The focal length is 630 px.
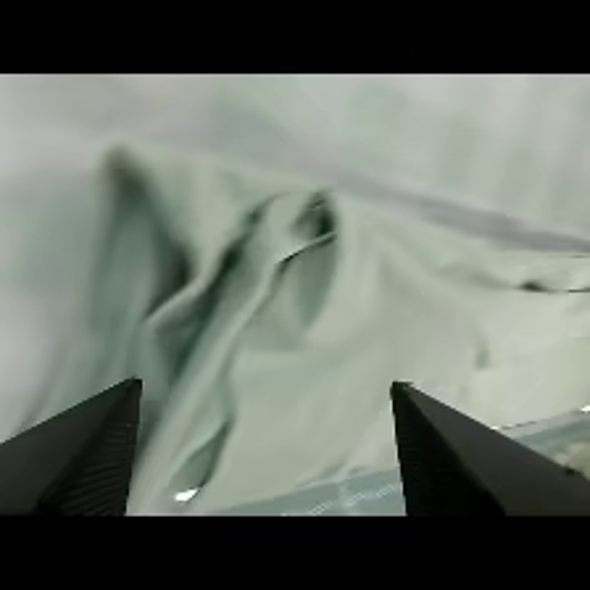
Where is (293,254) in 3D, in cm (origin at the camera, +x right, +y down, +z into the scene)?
(0.9, -2.5, 30.5)

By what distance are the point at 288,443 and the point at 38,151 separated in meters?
0.212

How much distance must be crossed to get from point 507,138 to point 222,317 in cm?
22.3

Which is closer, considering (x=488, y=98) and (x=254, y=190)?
(x=254, y=190)

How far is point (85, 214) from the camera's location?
228 mm

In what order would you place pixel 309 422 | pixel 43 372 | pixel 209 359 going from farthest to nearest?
pixel 309 422 > pixel 209 359 > pixel 43 372

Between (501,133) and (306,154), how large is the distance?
16.1cm

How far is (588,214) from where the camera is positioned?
50.6cm

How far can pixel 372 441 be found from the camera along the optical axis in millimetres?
414

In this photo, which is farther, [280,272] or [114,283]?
[280,272]

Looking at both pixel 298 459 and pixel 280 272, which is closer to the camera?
pixel 280 272

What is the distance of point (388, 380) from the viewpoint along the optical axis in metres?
0.401

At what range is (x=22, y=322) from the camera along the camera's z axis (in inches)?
8.92

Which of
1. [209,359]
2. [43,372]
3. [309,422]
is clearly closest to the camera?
[43,372]

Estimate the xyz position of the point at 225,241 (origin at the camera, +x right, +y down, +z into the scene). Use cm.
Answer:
(-2.2, -2.8, 27.4)

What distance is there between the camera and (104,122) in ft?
0.719

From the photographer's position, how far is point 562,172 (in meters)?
0.452

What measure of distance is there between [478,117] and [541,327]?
0.244 meters

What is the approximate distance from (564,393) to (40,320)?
22.00 inches

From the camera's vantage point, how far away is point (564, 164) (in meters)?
0.451

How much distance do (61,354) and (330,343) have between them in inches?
6.08

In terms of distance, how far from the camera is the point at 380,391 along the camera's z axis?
0.400 m

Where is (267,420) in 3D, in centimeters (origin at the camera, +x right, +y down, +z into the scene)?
(-0.4, 6.1, 33.5)
